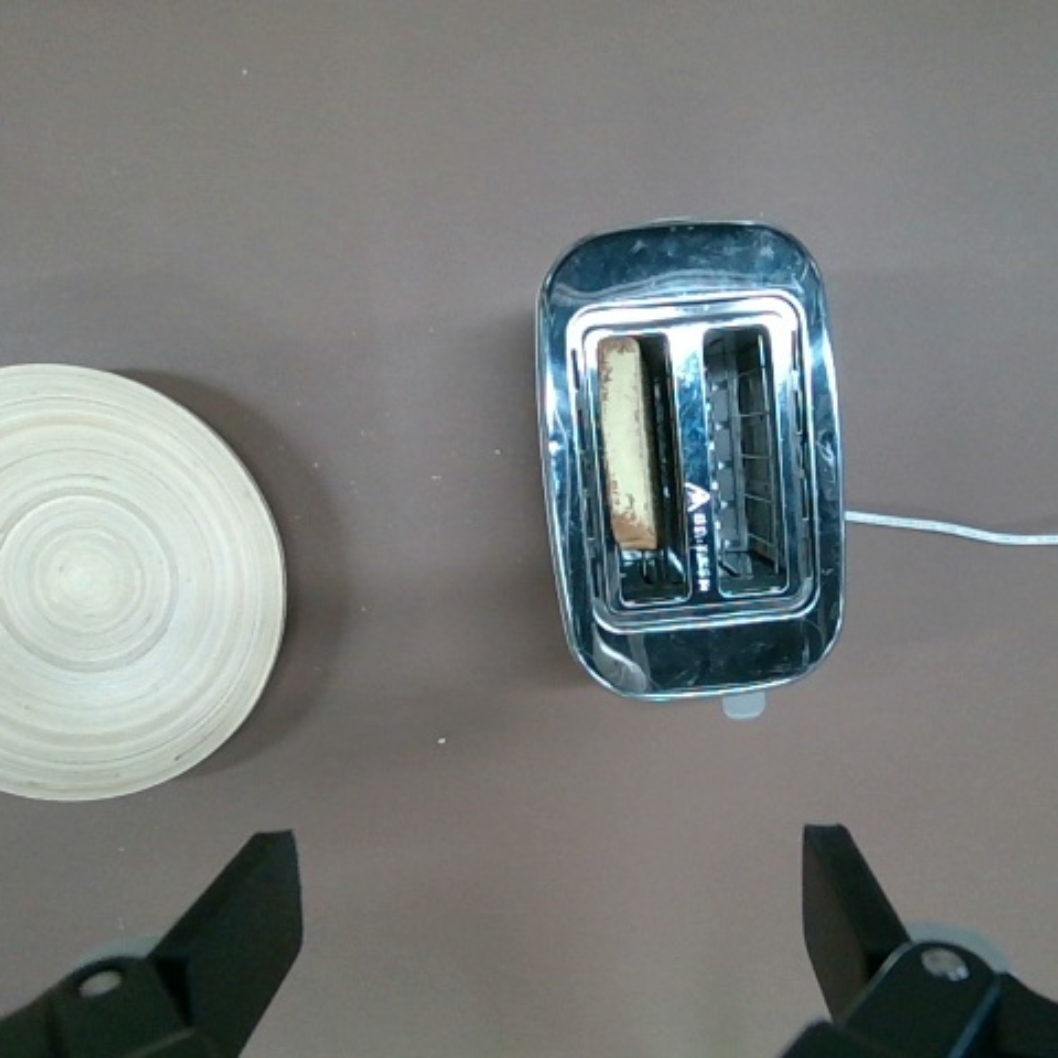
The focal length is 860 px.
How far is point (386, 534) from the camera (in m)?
0.617
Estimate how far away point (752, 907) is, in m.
0.654
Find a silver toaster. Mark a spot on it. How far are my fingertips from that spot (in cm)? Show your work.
Where the fingertips would meet: pixel (552, 843), depth ~ 16.4 cm
Silver toaster: pixel (684, 358), depth ~ 43.2 cm
Ahead = object depth - fingertip depth = 43.2 - 16.4 = 26.8 cm
Right of the fingertips ~ 4.9 cm
Down from the fingertips ~ -14.8 cm
Distance = sqrt(ahead**2 + right**2 + down**2) = sqrt(26.8**2 + 4.9**2 + (-14.8)**2) = 31.0 cm
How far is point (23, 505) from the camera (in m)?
0.596
